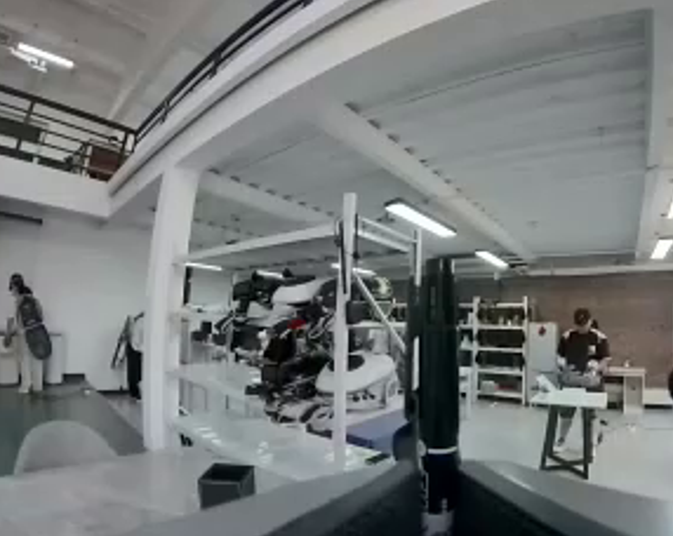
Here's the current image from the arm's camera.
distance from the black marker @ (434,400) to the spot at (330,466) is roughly 2.08 m
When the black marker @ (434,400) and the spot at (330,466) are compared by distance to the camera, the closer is the black marker @ (434,400).
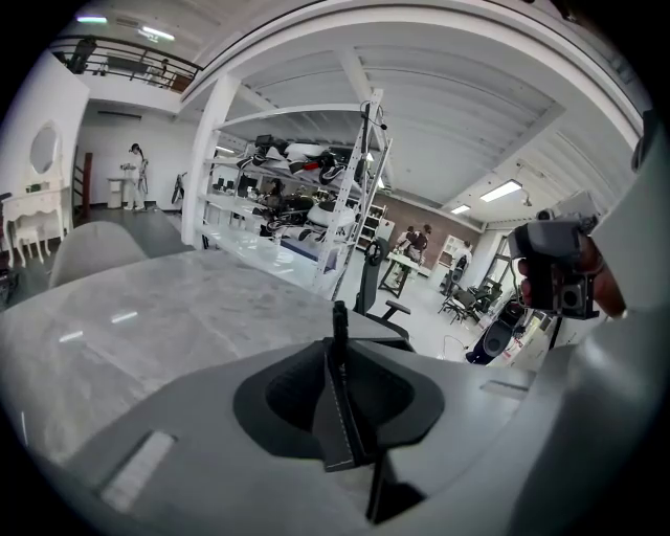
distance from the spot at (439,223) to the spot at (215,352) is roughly 5.89 m
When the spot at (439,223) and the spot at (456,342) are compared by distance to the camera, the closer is the spot at (456,342).
